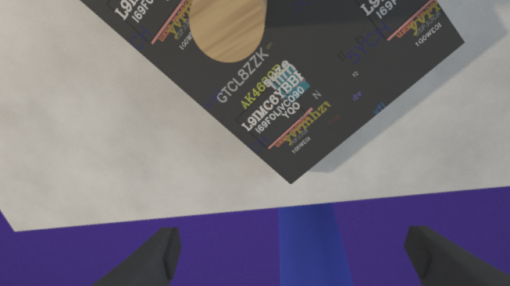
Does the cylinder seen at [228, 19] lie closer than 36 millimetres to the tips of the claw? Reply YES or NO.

NO

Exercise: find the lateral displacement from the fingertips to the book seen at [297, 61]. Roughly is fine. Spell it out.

right: eleven millimetres

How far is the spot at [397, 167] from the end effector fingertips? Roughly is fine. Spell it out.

one hundred seventy-eight millimetres

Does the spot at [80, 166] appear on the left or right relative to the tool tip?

left

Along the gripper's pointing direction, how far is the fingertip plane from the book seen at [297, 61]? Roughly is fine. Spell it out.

one hundred twenty-three millimetres

